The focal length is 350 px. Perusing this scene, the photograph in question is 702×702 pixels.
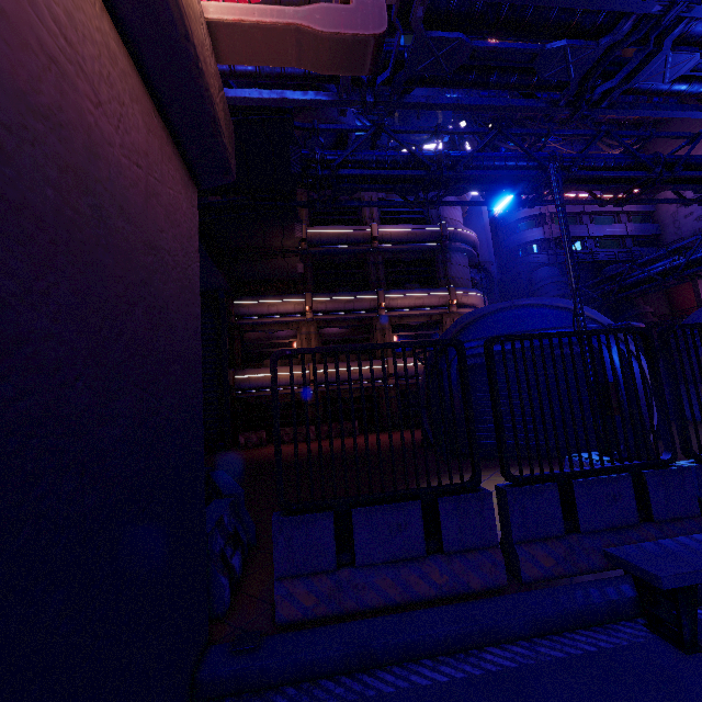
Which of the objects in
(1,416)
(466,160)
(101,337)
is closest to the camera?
(1,416)

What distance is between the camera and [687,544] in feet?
11.0

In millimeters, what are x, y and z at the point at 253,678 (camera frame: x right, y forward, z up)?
(-808, 2922, -2726)

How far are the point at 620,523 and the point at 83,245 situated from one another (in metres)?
5.79

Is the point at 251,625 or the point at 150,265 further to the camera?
the point at 251,625

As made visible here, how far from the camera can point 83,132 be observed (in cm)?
185

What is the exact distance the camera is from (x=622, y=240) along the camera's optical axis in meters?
41.1

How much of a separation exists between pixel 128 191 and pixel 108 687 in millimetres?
2792

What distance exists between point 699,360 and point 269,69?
8888mm

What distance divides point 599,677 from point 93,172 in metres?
4.91

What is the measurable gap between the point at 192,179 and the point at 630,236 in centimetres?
5178

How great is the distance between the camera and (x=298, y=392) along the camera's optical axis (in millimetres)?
22250

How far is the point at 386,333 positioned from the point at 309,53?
20492mm

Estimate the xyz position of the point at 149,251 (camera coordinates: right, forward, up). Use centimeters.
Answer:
(-148, 258, 73)

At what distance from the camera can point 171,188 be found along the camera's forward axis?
3.14 metres

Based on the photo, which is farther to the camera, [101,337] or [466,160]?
[466,160]

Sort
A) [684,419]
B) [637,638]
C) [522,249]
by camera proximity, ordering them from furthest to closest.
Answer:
[522,249] → [684,419] → [637,638]

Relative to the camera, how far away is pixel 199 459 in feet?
11.2

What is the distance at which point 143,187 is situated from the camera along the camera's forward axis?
254 centimetres

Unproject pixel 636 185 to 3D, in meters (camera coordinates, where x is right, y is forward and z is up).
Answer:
(13.16, 16.17, 7.61)

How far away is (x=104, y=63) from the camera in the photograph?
2109 mm

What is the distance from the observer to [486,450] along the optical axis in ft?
36.6

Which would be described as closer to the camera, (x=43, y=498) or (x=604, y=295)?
(x=43, y=498)
